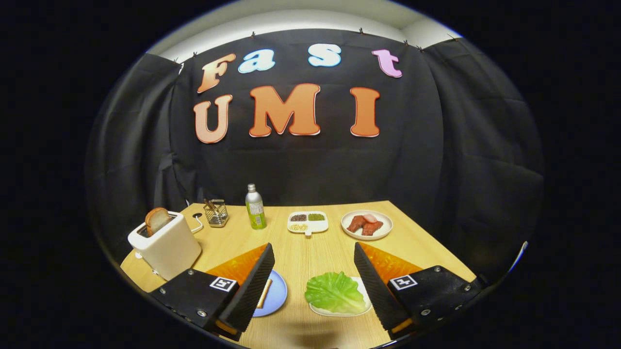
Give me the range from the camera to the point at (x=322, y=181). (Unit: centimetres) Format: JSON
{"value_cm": 80.1}

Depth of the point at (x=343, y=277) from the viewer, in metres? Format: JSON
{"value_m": 0.291}

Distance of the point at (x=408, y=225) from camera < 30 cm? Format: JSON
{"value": false}

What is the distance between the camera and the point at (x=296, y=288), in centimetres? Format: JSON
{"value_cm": 28.4}

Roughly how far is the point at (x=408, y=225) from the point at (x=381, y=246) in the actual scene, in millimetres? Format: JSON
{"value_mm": 202}

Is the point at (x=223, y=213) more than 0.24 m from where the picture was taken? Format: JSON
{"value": true}

